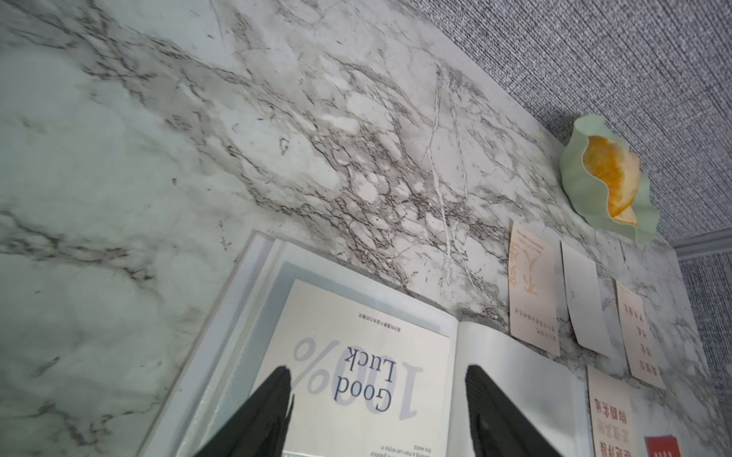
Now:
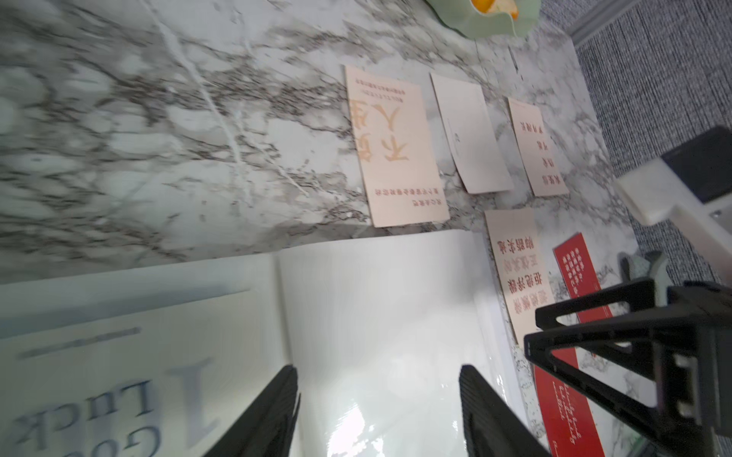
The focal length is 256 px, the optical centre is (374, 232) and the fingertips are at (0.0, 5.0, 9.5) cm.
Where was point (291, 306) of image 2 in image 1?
[463, 361]
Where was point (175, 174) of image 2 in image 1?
[421, 249]
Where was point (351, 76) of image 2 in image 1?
[515, 227]
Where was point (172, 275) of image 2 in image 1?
[413, 305]
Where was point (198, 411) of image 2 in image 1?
[409, 398]
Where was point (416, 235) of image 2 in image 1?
[536, 354]
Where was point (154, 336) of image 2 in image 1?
[404, 338]
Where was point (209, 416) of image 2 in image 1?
[413, 405]
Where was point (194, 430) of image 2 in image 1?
[404, 409]
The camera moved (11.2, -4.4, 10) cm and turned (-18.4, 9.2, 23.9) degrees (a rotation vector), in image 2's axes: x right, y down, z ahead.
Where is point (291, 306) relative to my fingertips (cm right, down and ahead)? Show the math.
In image 1: (463, 361)
Lens distortion: small
Corrected for the turn = (463, 361) rotated by (18.4, -9.2, -23.9) degrees = (438, 236)
Disparity in x = 438 - 291 = 147 px
Pixels from centre = 438 - 374 = 64 px
Depth = (focal length * move right - pixels from centre * move ahead) / disparity = (256 * 11.2 - 64 * 10) / 147 = (2867.2 - 640) / 147 = 2227.2 / 147 = 15.2 cm
Right of the camera ≈ -4.9 cm
Down from the camera ≈ 4.1 cm
Offset = (right, down, depth) - fingertips = (-4.9, 4.1, 15.2) - (0.0, 5.0, 9.5) = (-4.9, -0.9, 5.7) cm
Would closing now pinch that exact spot? no
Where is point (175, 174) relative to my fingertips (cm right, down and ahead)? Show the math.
In image 1: (421, 249)
Lens distortion: small
Corrected for the turn = (421, 249) rotated by (18.4, -9.2, -23.9) degrees = (367, 155)
Disparity in x = 367 - 175 = 192 px
Pixels from centre = 367 - 374 = -7 px
Depth = (focal length * move right - pixels from centre * move ahead) / disparity = (256 * 11.2 - (-7) * 10) / 192 = (2867.2 - (-70)) / 192 = 2937.2 / 192 = 15.3 cm
Right of the camera ≈ -11.9 cm
Down from the camera ≈ -3.3 cm
Offset = (right, down, depth) - fingertips = (-11.9, -3.3, 15.3) - (0.0, 5.0, 9.5) = (-11.9, -8.3, 5.8) cm
Would closing now pinch that exact spot? no
